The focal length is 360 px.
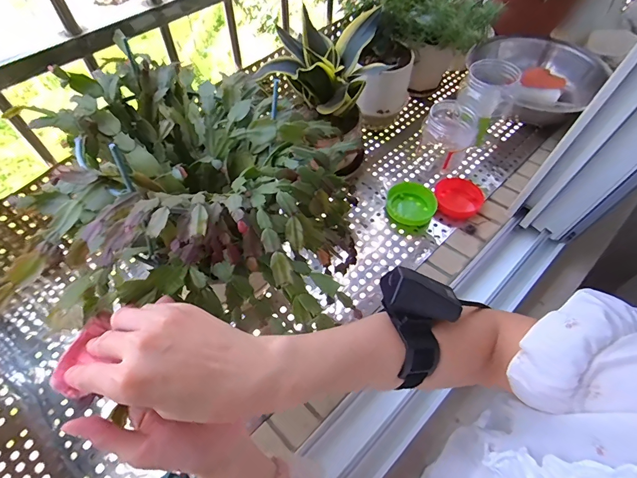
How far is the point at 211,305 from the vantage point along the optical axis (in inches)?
14.32

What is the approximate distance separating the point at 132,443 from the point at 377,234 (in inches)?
19.16

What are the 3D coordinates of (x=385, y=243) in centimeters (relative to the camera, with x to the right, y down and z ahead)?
(11.9, 0.8, 65.0)

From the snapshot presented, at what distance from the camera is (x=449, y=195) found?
710mm

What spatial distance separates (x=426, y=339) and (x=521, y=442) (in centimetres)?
11.1

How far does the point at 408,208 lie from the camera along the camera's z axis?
0.694 metres

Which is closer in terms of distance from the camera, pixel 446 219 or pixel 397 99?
pixel 446 219

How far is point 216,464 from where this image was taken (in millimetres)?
300

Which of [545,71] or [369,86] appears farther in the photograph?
[545,71]

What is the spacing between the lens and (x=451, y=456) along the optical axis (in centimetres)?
38.3

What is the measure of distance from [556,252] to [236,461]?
1.870 ft

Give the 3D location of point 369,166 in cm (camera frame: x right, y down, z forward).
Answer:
(10.7, -15.0, 75.4)

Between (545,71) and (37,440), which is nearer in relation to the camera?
(37,440)

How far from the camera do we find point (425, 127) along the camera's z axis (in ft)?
2.181

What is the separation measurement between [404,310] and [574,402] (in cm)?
13.6

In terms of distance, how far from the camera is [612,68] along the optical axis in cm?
84.5

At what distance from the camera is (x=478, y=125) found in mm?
700

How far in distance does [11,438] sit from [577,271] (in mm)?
903

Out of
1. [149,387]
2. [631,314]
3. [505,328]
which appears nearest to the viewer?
[149,387]

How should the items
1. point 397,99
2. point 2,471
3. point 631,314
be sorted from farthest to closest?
point 397,99, point 2,471, point 631,314

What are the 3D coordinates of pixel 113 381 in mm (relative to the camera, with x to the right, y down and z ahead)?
(-128, 89, 226)

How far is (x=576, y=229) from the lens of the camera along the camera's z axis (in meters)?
0.583

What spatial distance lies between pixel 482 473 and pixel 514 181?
22.64 inches
